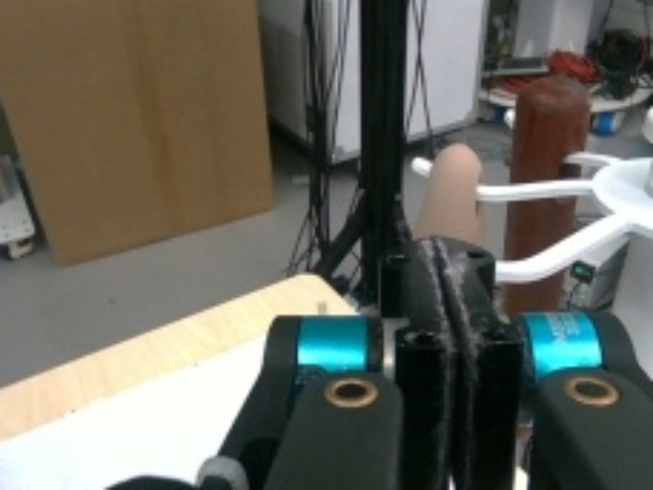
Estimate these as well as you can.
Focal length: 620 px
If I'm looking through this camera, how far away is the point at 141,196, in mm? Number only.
1996
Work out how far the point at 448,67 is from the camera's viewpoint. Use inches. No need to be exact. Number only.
95
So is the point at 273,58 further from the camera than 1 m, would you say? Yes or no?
Yes.
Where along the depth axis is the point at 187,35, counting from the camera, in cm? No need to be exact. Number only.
183
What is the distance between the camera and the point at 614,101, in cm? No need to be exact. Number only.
270
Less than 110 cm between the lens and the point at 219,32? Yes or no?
No.
